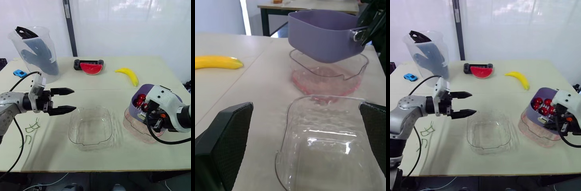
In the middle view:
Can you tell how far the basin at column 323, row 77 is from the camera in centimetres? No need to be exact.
30 cm
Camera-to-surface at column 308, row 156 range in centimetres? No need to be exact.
24 cm
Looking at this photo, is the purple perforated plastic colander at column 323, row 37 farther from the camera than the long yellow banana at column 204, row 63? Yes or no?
no
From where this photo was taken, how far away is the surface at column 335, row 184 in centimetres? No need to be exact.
21 cm
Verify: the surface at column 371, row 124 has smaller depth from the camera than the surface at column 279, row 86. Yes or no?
yes
